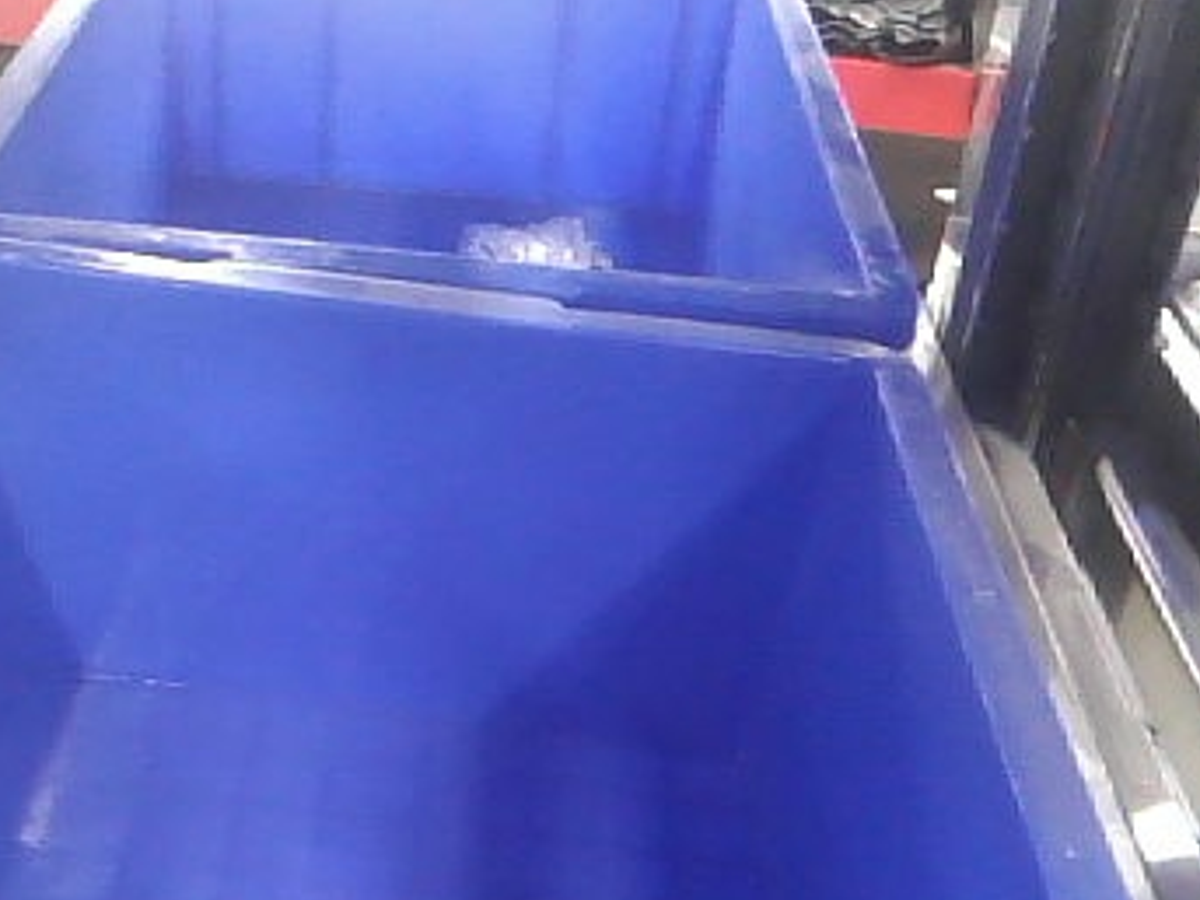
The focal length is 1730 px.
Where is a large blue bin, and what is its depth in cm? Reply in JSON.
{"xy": [432, 75], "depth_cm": 99.5}
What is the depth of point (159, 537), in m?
0.618
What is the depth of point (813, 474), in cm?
56.9
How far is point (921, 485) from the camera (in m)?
0.490
